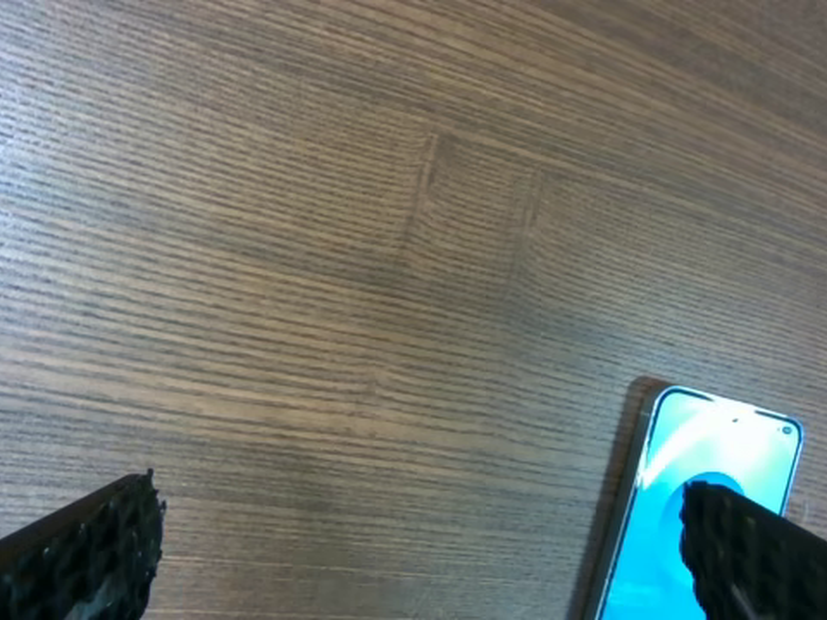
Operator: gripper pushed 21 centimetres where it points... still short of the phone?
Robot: no
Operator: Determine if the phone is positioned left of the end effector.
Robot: no
